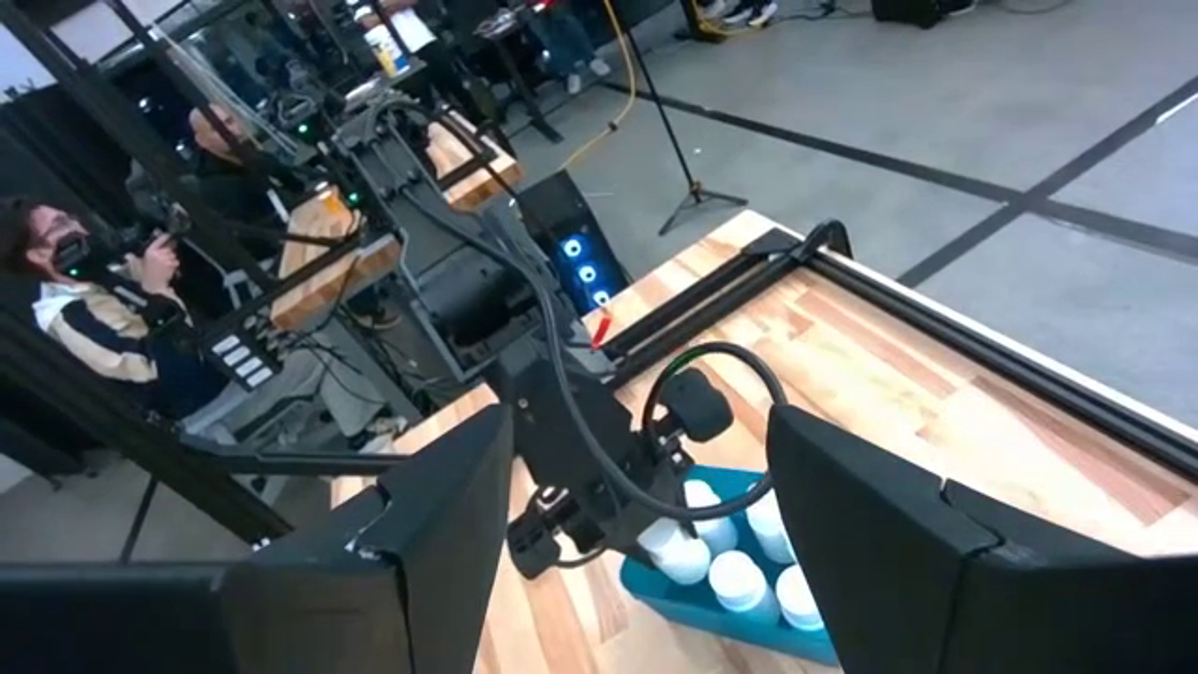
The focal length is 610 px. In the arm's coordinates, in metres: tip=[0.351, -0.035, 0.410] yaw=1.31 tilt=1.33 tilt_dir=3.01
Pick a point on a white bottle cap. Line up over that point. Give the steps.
White bottle cap: pixel (800, 611)
Going straight down, the gripper lands: below the image
Error right in the image ≈ -0.037 m
Error up in the image ≈ 0.147 m
Image right, in the arm's axes = (cos(yaw), sin(yaw)) = (cos(1.31), sin(1.31)) = (0.258, 0.966)
Image up, in the arm's axes = (-sin(yaw), cos(yaw)) = (-0.966, 0.258)
Move = error right · image right + error up · image up = -0.037 · (0.258, 0.966) + 0.147 · (-0.966, 0.258) = (-0.152, 0.002) m
Goal = tip + move = (0.351, -0.035) + (-0.152, 0.002) = (0.199, -0.033) m
Distance to move = √((-0.152)² + 0.002²) = 0.152 m
Already lined up (within 0.02 m)? 0.152 ≥ 0.02, so no
